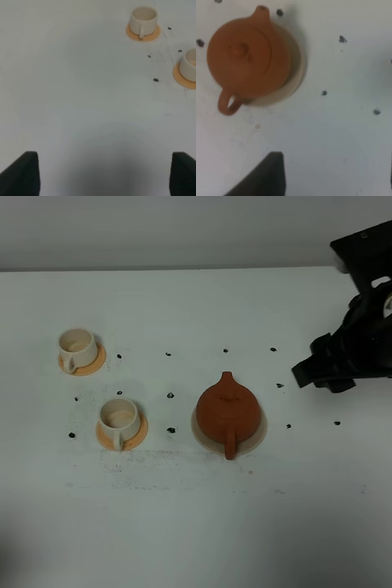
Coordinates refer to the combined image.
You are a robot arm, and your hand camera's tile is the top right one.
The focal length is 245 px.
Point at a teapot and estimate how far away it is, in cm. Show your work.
Pixel: (247, 57)
Edges: (224, 24), (263, 95)
Apparent span = sqrt((263 - 224)**2 + (95 - 24)**2) = 81 px
Physical span ~ 8.2 cm
Depth = focal length * physical span / apparent span = 245 * 8.2 / 81 = 24.8 cm
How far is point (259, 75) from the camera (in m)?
0.25
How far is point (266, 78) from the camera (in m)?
0.26
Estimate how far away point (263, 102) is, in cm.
30.9
